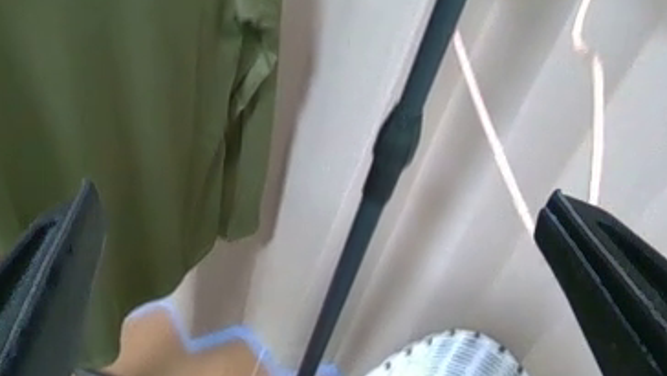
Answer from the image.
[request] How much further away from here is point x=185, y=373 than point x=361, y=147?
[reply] 22.7 cm
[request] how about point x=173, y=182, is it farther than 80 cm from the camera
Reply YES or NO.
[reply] NO
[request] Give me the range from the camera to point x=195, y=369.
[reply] 110.3 cm
